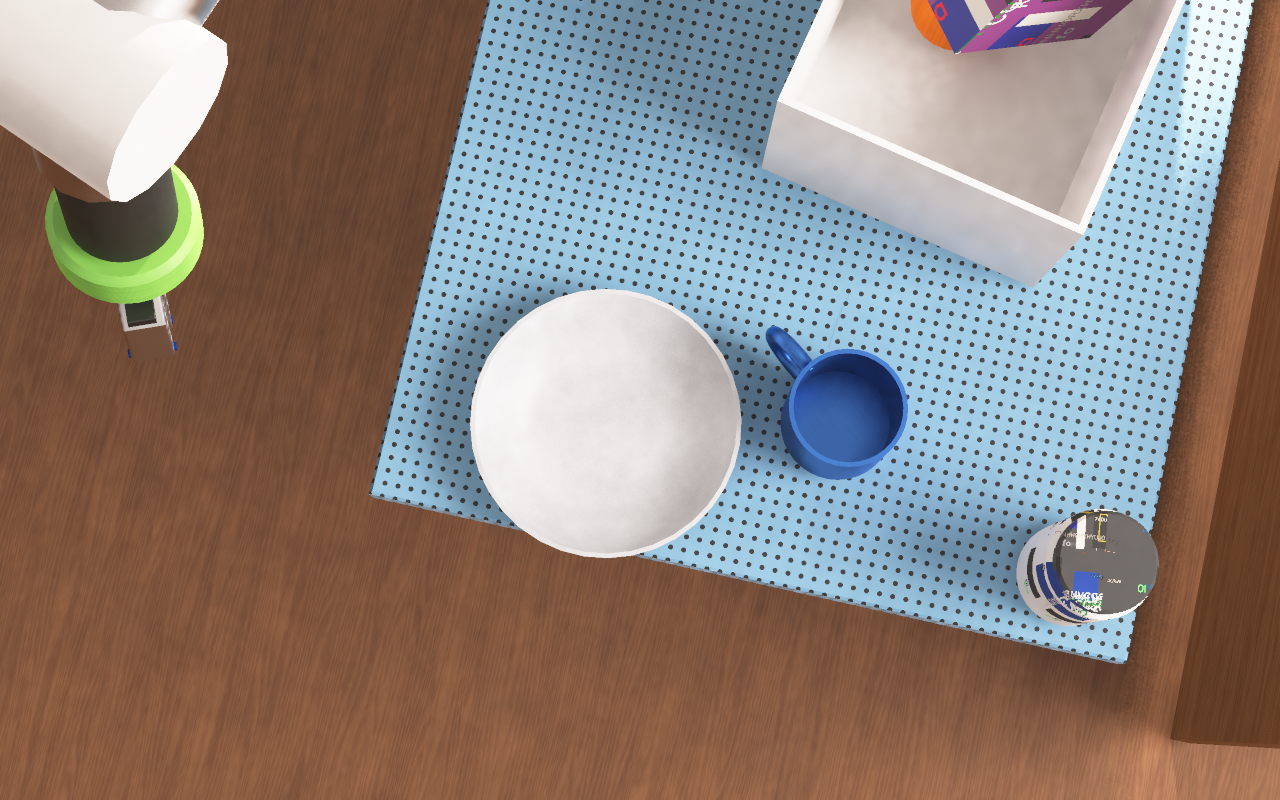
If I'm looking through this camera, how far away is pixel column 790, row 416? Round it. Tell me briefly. Depth: 1.4 meters.
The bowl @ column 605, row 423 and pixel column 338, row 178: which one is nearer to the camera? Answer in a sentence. The bowl @ column 605, row 423 is nearer.
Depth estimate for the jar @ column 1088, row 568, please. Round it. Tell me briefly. Maybe 1.4 meters.
